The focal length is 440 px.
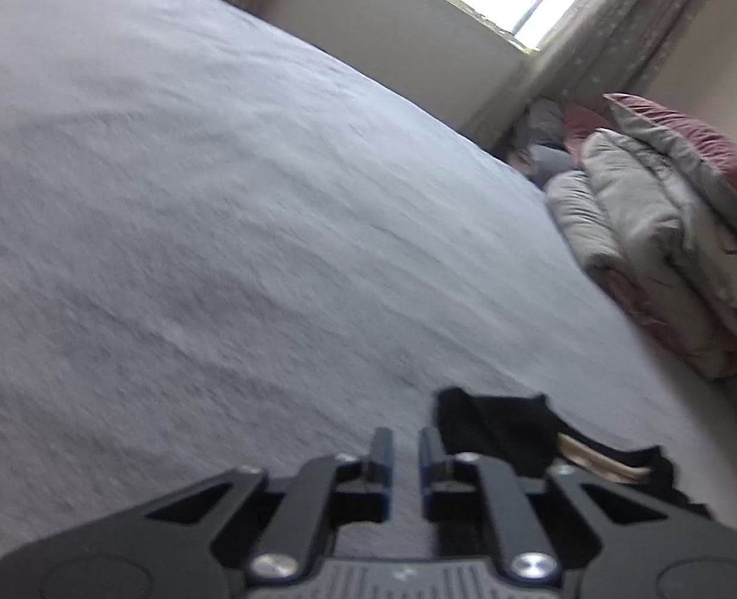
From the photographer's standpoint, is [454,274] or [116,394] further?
[454,274]

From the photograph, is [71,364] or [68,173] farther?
[68,173]

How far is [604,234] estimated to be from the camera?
0.83 m

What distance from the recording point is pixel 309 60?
3.088ft

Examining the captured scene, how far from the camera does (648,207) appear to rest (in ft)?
2.42

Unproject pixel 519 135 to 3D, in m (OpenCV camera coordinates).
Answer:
(0.734, -0.828, 2.008)

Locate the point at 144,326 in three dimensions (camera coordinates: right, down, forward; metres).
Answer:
(-0.098, 0.010, 0.175)

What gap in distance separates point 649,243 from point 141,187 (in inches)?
31.71

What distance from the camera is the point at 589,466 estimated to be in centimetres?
27.3

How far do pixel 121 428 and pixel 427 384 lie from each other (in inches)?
6.82

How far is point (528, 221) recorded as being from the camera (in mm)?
818

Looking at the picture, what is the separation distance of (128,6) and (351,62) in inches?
65.99

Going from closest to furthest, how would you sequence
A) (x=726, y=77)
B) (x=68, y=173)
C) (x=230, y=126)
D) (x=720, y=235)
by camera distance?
(x=68, y=173)
(x=230, y=126)
(x=720, y=235)
(x=726, y=77)

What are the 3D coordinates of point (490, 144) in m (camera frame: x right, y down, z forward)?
(0.609, -0.806, 2.110)

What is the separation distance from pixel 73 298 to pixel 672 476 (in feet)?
1.47

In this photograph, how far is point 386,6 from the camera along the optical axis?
1906mm

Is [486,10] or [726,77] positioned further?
[486,10]

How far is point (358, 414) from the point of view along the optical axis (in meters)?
0.21

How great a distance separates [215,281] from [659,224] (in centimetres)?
78.3

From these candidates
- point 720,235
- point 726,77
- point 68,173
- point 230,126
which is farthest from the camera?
point 726,77

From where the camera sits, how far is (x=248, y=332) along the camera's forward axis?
0.21 metres

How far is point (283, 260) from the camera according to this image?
0.882 feet

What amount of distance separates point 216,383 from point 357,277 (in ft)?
0.49
